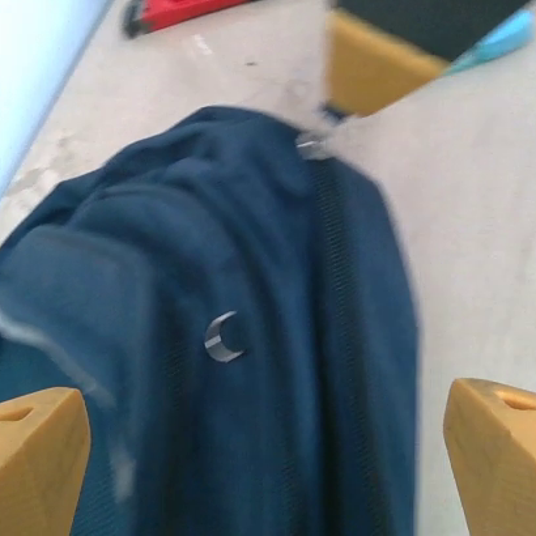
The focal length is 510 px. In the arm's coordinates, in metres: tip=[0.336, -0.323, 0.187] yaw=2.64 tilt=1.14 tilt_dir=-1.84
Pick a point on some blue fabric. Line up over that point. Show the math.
Blue fabric: pixel (237, 340)
Going straight down, the gripper lands at: (435, 509)
Error right in the picture ≈ -0.037 m
Error up in the picture ≈ 0.041 m
Picture right, in the arm's axes = (cos(yaw), sin(yaw)) = (cos(2.64), sin(2.64)) = (-0.877, 0.481)
Picture up, in the arm's axes = (-sin(yaw), cos(yaw)) = (-0.481, -0.877)
Move = error right × picture right + error up × picture up = -0.037 × (-0.877, 0.481) + 0.041 × (-0.481, -0.877) = (0.013, -0.054) m
Goal = tip + move = (0.336, -0.323) + (0.013, -0.054) = (0.349, -0.377) m
Length of the move = √(0.013² + (-0.054)²) = 0.056 m
Lined up already (within 0.02 m)? 0.056 ≥ 0.02, so no
